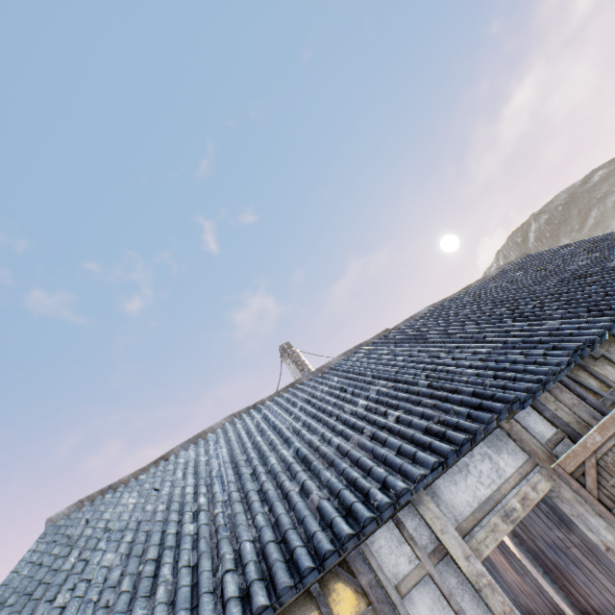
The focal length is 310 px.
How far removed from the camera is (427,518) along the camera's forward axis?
2.87m

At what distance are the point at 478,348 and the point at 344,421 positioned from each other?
229 centimetres

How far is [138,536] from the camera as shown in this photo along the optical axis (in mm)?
3578

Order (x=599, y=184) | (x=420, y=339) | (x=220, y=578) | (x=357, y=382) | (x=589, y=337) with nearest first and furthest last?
1. (x=220, y=578)
2. (x=589, y=337)
3. (x=357, y=382)
4. (x=420, y=339)
5. (x=599, y=184)

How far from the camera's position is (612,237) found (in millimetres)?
7379

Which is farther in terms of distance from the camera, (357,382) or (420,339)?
(420,339)

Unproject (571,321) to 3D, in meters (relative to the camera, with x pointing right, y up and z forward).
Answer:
(3.47, -0.18, 4.05)

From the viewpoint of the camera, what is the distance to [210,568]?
2.65 m

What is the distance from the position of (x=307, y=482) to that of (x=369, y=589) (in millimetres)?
953

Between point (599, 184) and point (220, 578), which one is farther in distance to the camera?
point (599, 184)

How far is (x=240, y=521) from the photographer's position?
9.91 ft

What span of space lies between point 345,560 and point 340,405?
2151mm

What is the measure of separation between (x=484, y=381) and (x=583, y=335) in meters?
1.33

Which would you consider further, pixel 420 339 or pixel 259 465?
pixel 420 339

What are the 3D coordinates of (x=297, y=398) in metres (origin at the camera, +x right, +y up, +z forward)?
(-0.20, -1.81, 6.14)

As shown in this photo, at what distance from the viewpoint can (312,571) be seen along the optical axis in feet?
7.25

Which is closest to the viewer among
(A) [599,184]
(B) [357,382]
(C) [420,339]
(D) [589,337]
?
(D) [589,337]

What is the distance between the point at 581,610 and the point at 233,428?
237 inches

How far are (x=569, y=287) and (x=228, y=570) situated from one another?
6.46 m

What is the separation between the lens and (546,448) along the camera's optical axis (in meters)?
3.30

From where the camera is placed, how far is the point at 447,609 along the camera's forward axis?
8.23ft

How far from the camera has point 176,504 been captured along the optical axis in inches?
157

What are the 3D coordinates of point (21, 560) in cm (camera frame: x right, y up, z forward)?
(-404, -358, 434)
